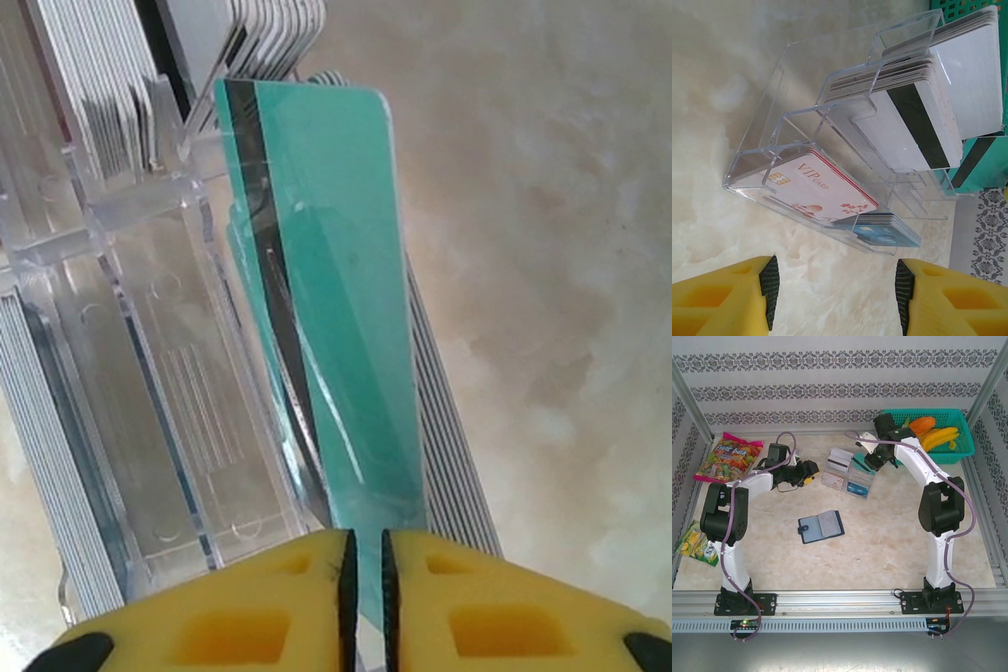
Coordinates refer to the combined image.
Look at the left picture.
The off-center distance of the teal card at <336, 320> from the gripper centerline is 0.005 m to the left.
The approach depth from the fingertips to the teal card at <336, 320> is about 0.020 m.
